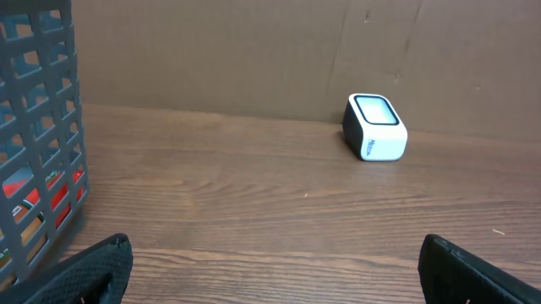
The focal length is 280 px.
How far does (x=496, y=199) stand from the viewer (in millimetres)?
443

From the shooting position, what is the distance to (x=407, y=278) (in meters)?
0.29

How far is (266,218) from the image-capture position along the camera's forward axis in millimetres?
349

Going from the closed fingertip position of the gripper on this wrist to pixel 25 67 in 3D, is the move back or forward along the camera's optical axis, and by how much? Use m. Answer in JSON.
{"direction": "forward", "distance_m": 0.089}

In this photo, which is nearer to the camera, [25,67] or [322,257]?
[25,67]

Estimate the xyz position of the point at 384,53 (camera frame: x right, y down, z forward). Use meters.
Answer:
(0.237, -0.210, 0.576)

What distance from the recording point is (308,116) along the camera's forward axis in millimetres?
643

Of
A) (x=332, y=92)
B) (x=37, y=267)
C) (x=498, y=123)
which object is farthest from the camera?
(x=498, y=123)

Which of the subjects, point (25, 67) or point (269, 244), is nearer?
point (25, 67)

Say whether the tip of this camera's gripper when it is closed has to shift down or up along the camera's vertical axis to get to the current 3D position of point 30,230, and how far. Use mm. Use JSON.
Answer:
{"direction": "down", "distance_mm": 25}

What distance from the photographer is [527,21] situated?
1.813ft

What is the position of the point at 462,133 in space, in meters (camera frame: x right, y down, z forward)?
(0.473, -0.047, 0.674)

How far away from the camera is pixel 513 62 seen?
0.59 meters

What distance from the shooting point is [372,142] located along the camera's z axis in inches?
19.22

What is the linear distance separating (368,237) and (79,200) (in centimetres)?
32.7

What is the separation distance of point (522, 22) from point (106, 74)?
87.1cm

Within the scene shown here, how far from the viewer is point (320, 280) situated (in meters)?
0.28

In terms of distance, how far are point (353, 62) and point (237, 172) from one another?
1.169 feet

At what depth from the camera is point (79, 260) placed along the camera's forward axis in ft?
0.24

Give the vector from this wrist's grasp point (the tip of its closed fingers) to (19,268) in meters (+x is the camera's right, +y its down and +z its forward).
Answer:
(-0.179, 0.049, 0.099)

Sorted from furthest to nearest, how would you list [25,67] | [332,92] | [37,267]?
[332,92], [37,267], [25,67]

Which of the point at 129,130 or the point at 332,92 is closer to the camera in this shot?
the point at 129,130

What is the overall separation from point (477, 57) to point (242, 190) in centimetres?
58.2

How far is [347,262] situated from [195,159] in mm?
277

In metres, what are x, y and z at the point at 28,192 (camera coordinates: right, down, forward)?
(-0.173, 0.029, 0.194)

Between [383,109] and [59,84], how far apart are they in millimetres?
495

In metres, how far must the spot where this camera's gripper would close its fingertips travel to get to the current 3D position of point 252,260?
0.21
